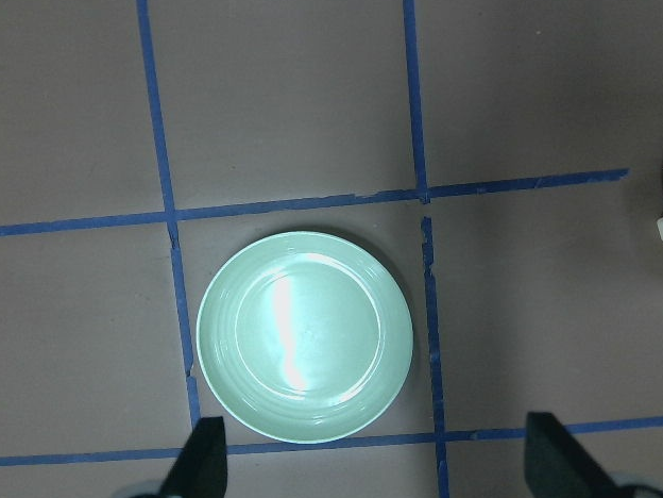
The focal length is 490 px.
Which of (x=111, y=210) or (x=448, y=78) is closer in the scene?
(x=448, y=78)

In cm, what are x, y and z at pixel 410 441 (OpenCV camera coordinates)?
(7.9, 19.1, 49.1)

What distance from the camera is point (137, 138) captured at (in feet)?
1.54

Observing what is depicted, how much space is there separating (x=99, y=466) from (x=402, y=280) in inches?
14.52

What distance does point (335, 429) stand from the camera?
47.8 cm

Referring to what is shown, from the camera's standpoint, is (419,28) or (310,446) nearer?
(419,28)

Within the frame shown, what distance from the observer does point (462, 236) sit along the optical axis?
1.521 feet

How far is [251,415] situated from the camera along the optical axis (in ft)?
1.58

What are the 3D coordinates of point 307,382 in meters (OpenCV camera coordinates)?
(-0.024, 0.132, 0.485)

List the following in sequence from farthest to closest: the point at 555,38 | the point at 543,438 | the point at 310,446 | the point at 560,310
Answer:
the point at 310,446
the point at 560,310
the point at 555,38
the point at 543,438

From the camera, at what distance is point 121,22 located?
0.46 metres

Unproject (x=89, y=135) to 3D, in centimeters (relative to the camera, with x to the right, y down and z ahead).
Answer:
(-23.1, -10.8, 47.1)

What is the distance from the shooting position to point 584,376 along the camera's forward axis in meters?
0.47

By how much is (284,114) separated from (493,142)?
0.641 ft

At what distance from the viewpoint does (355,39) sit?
44.7 centimetres

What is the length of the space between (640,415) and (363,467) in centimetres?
27.5

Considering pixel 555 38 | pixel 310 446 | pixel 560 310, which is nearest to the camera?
pixel 555 38

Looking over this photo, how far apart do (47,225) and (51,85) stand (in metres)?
0.13

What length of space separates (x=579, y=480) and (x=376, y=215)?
361 mm

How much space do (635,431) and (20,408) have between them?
621 mm

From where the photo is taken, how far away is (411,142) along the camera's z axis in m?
0.46

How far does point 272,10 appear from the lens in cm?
44.8

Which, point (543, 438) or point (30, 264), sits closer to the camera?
point (543, 438)
